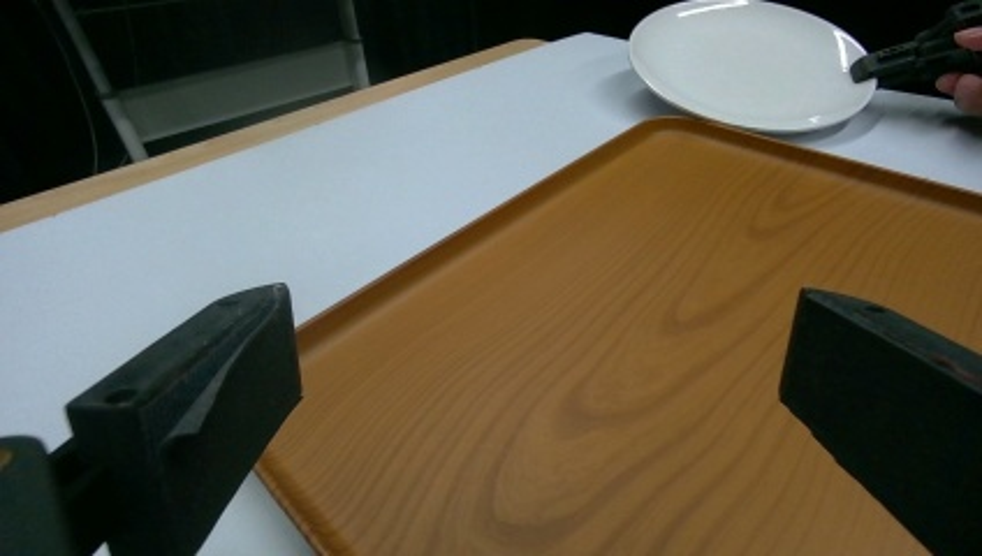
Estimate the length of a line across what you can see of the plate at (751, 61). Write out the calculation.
Actual span ≈ 20.4 cm
Opposite edges: (632, 34), (875, 94)
Apparent span = sqrt((875 - 632)^2 + (94 - 34)^2) = 250 px
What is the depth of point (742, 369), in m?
0.22
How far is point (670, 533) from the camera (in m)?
0.17
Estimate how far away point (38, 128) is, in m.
1.33
